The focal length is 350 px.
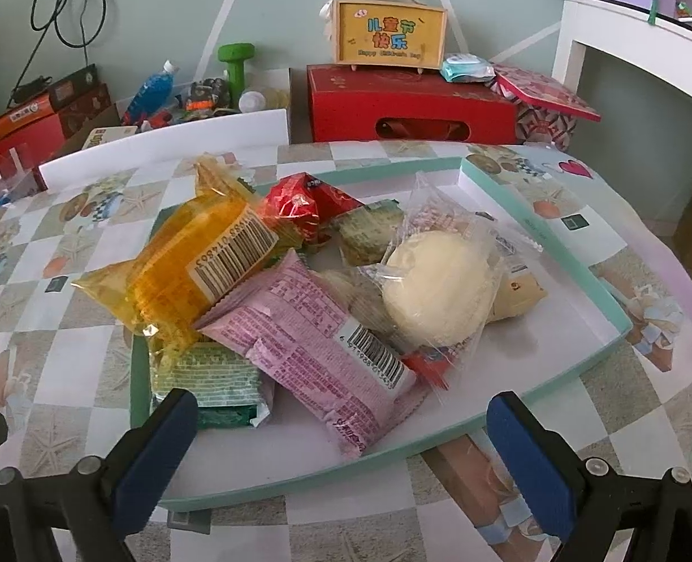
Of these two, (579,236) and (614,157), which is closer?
(579,236)

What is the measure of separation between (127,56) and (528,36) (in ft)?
2.92

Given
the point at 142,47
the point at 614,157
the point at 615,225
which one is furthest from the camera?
the point at 614,157

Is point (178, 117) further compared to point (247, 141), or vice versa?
point (178, 117)

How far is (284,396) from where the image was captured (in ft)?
0.58

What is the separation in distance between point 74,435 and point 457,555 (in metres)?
0.22

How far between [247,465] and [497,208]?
0.920 feet

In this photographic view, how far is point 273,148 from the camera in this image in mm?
388

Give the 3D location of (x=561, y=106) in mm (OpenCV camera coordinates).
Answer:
(370, -301, 458)

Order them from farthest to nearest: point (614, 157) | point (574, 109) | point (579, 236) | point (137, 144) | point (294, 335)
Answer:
point (614, 157)
point (574, 109)
point (137, 144)
point (579, 236)
point (294, 335)

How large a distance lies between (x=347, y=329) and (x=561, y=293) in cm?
17.6

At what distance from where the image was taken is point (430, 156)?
0.38m

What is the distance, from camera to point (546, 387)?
0.16 m

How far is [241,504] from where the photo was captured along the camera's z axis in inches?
5.39

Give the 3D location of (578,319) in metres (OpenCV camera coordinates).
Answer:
(0.167, 0.026, 0.209)

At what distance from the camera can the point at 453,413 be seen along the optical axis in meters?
0.17

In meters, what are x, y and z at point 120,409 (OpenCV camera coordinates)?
(-0.135, 0.076, 0.166)

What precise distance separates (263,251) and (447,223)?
0.10 m

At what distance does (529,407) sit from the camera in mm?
168

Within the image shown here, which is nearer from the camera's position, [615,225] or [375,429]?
[375,429]

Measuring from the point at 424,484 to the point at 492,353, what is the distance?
0.289 feet

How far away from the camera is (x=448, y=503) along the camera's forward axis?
138mm

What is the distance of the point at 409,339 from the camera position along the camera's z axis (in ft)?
0.55
